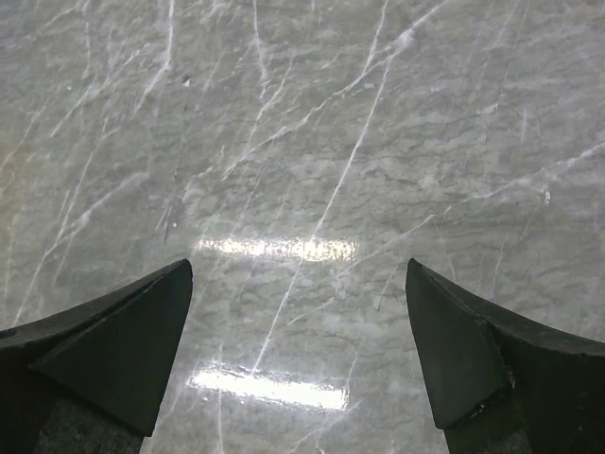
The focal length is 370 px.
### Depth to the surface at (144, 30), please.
That's 44.2 centimetres.

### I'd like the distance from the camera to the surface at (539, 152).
Estimated at 28.5 centimetres.

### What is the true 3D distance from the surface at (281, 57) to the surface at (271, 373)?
approx 30.1 centimetres

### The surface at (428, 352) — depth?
It's roughly 11.9 centimetres from the lens.

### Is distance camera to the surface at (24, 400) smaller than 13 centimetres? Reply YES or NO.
YES.

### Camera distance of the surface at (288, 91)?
Close to 36.4 centimetres.

